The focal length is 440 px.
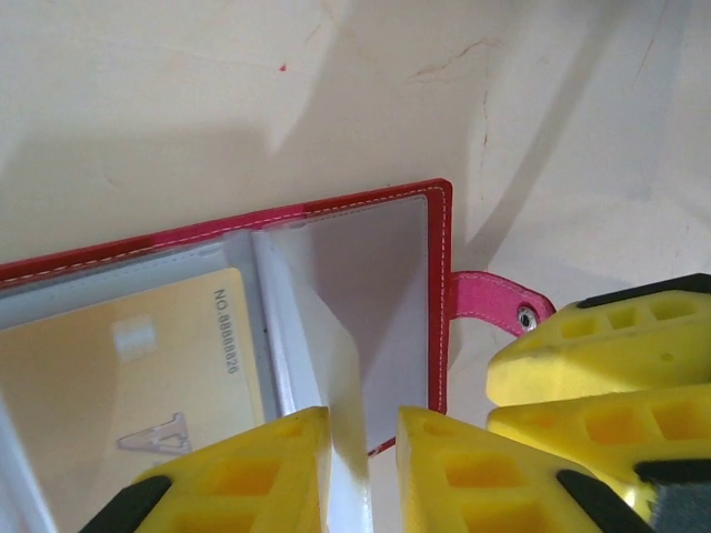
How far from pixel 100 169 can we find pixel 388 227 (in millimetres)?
81

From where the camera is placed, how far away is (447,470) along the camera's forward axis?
0.226ft

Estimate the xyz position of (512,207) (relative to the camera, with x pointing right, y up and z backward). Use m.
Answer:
(0.069, 0.026, -0.192)

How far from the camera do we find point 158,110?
99 mm

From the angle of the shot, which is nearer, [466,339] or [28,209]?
[28,209]

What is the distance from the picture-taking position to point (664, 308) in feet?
0.402

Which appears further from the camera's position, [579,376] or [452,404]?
[452,404]

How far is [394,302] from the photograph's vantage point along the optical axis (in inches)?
5.96

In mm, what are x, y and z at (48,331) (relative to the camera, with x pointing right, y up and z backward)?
(-63, -13, -88)

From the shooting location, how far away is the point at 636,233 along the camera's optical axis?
0.927 feet

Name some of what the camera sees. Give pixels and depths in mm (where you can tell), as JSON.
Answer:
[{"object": "tan credit card", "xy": [133, 378], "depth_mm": 100}, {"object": "raised clear sleeve leaf", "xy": [334, 332]}]

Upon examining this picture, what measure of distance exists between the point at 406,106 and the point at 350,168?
0.096 feet

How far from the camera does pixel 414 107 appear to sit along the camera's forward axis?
0.473 ft

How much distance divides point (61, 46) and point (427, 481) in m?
0.104

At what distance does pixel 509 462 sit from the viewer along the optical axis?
6.8 centimetres

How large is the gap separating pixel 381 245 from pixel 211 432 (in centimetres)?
7.4

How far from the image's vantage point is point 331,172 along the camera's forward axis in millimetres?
132

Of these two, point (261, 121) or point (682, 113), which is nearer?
point (261, 121)
